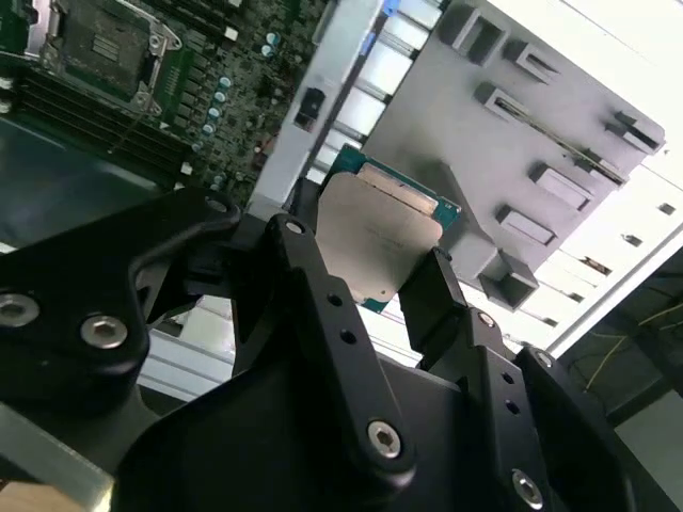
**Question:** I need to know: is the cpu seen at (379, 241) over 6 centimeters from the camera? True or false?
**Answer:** true

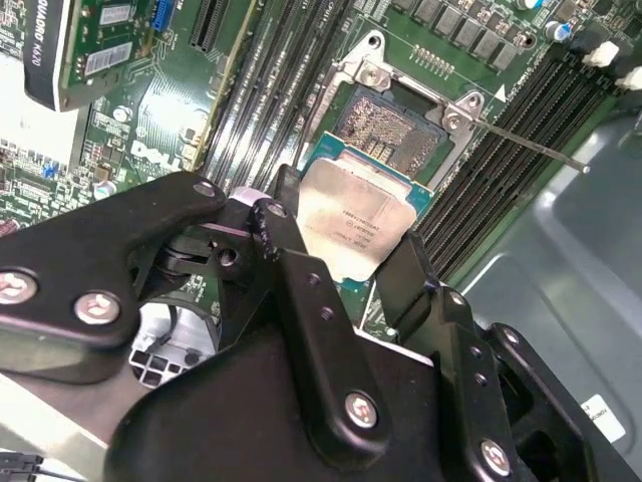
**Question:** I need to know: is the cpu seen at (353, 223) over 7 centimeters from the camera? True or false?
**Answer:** true

